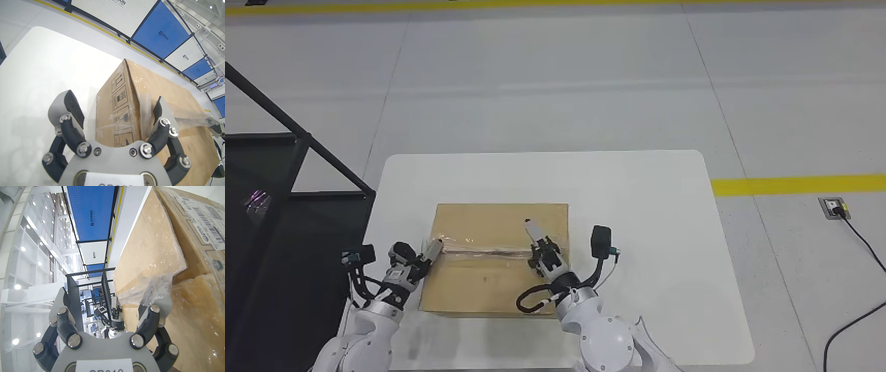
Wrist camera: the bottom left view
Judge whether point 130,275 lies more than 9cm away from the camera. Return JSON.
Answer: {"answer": true}
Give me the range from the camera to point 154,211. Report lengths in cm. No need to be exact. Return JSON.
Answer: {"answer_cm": 11}
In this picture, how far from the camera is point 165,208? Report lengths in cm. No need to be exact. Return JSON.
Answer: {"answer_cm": 9}
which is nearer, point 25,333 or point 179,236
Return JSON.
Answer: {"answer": "point 179,236"}
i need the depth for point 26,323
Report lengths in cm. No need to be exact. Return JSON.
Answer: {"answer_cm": 296}
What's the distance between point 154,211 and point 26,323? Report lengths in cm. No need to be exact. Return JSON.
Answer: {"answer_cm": 461}
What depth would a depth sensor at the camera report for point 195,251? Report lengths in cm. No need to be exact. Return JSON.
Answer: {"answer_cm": 7}
